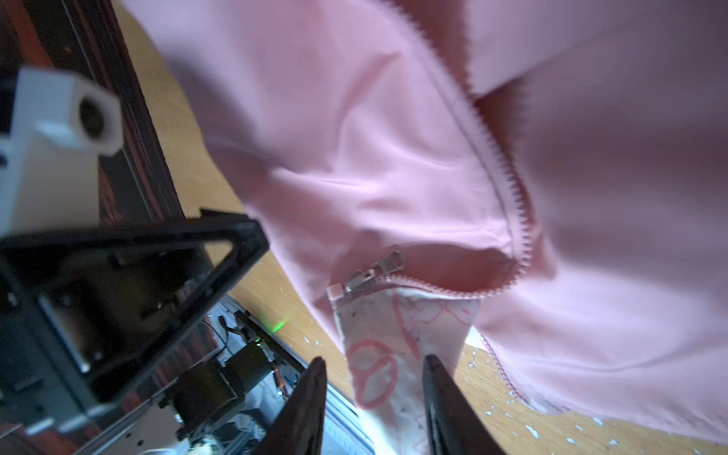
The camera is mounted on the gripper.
Tell the distance of the fingers tips to the metal slider at 370,275.
=> 5.5 cm
Fingertips to the white printed tag at 393,334, what's the distance?
=> 4.3 cm
